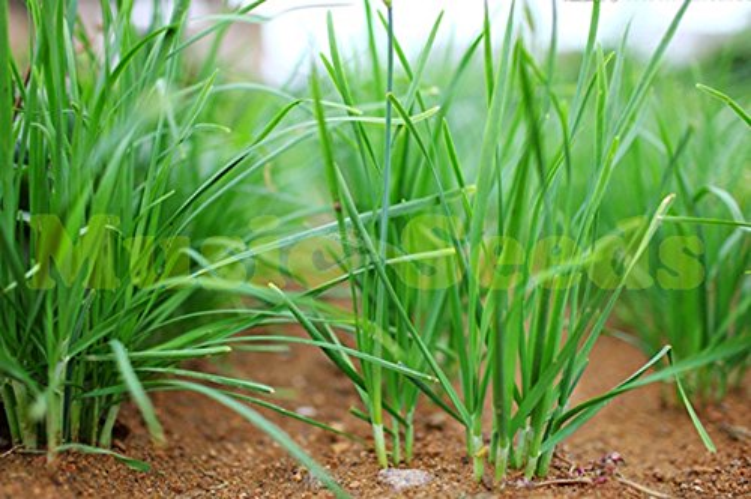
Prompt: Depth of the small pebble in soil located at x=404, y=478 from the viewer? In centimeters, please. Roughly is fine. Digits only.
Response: 51

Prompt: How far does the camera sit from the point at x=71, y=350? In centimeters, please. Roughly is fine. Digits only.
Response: 48

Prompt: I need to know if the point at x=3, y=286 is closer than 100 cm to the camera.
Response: yes

